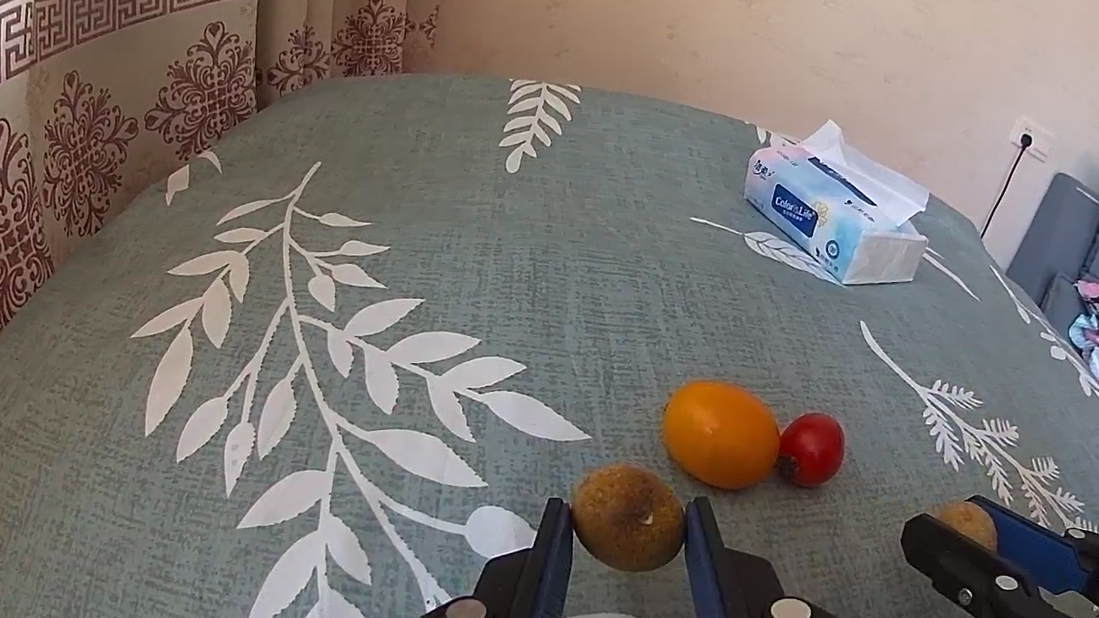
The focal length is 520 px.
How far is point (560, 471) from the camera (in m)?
0.181
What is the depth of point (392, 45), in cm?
56.4
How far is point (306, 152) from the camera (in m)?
0.307
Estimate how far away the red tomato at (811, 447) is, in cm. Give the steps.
Real span ~ 2.8 cm
Endpoints: (811, 413), (811, 486)
Apparent span = 486 - 413 = 73 px
Depth = focal length * real span / apparent span = 520 * 2.8 / 73 = 19.9 cm
